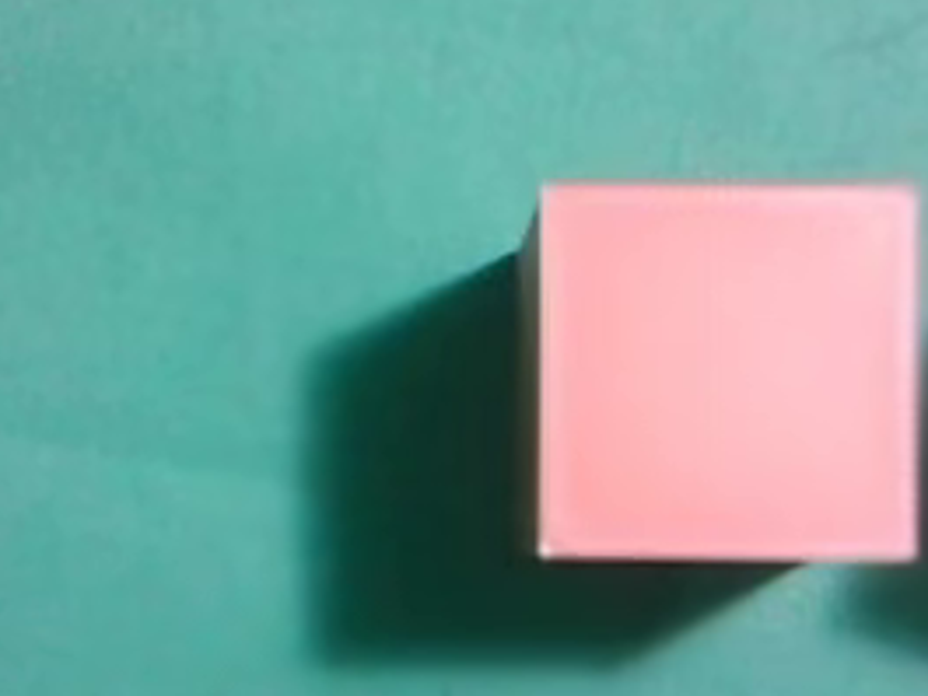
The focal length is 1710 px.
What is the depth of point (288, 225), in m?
0.169
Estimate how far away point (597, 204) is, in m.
0.139
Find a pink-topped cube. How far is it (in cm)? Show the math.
Location: (716, 330)
Opposite edges: (534, 374), (915, 374)
Size in the image = 915 - 534 = 381 px
Physical size: about 3.1 cm
Distance from the camera = focal length * physical size / size in the image = 1710 * 3.1 / 381 = 13.9 cm
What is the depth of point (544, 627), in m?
0.168
